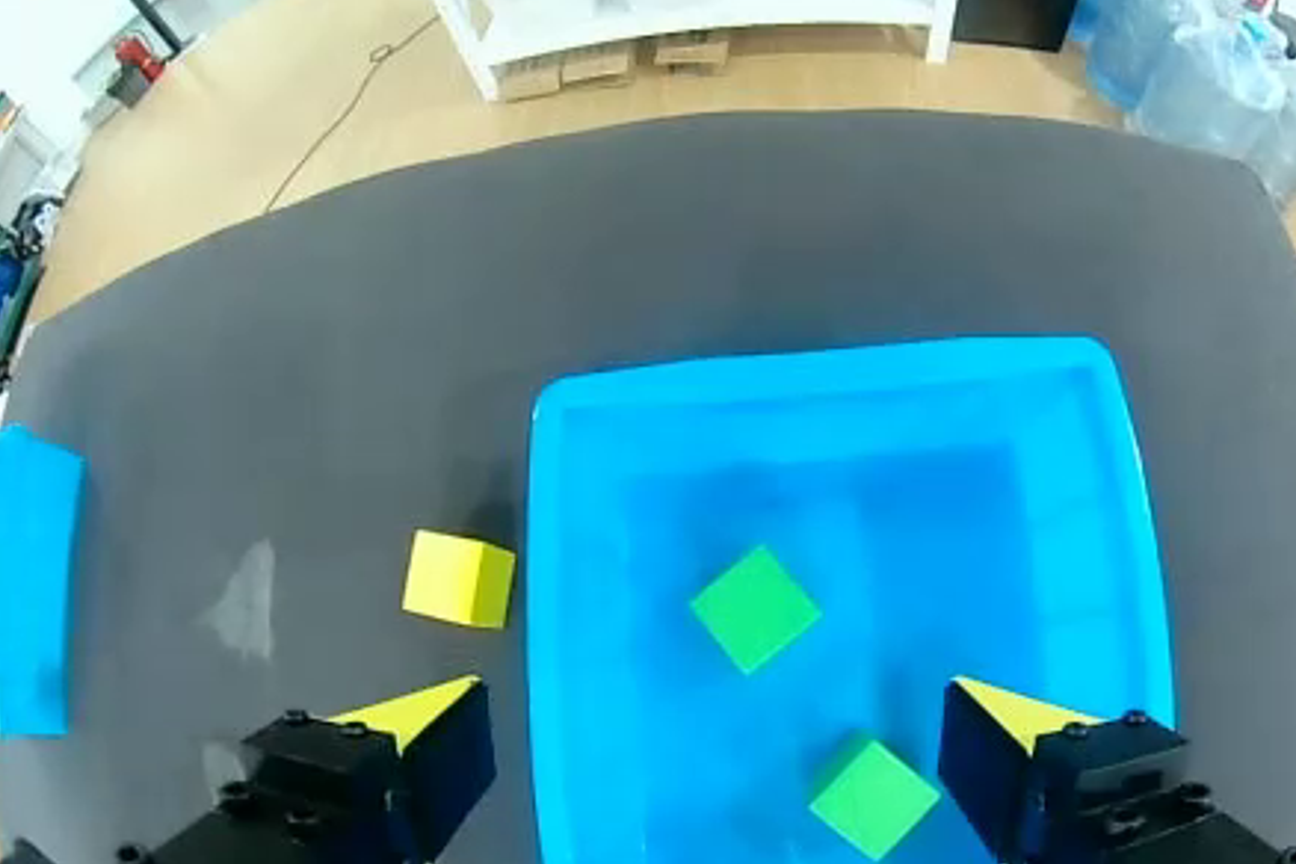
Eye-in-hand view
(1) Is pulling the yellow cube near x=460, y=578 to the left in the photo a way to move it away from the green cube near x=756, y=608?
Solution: yes
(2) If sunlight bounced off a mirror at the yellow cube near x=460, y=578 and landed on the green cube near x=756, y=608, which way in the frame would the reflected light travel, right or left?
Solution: right
